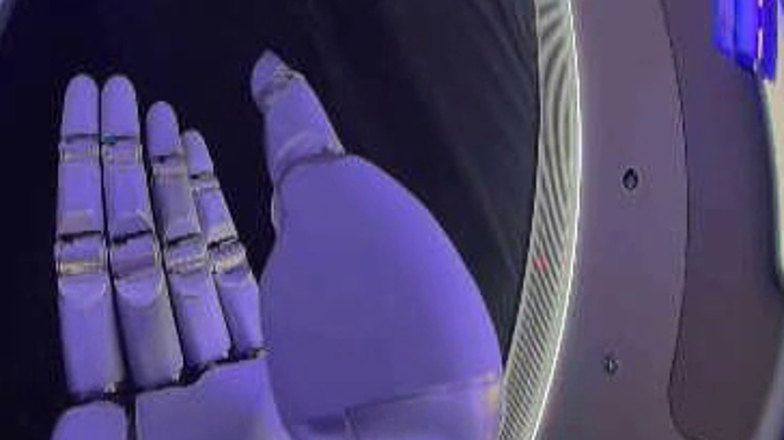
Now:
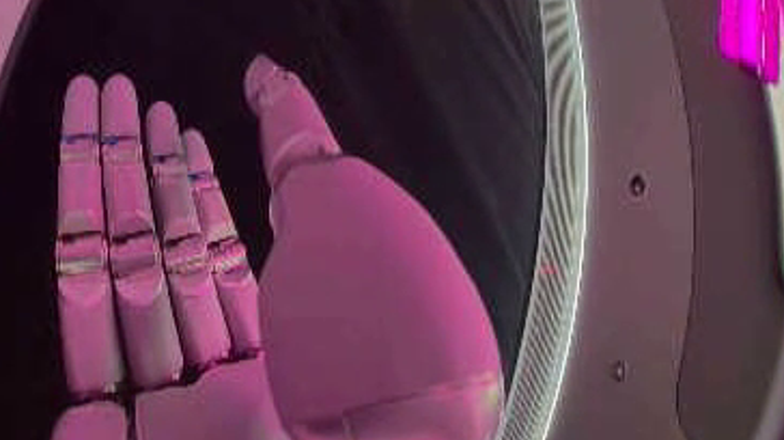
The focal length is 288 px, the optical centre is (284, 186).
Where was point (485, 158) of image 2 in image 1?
[479, 152]
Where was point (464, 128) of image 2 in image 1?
[457, 121]
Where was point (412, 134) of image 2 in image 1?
[404, 127]
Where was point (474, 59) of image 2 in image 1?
[468, 52]
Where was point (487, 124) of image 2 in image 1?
[481, 117]
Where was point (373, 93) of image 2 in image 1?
[364, 86]
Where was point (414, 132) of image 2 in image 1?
[406, 125]
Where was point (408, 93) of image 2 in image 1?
[400, 86]
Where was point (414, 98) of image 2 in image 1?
[406, 90]
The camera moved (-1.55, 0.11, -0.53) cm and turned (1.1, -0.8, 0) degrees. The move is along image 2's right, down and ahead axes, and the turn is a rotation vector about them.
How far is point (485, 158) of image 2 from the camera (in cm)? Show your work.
In image 1: (479, 152)
Lens distortion: too large to triangulate
Depth by eye ≈ 87.9 cm
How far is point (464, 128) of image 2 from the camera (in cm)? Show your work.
In image 1: (457, 121)
Lens distortion: too large to triangulate
Depth by eye ≈ 82.0 cm
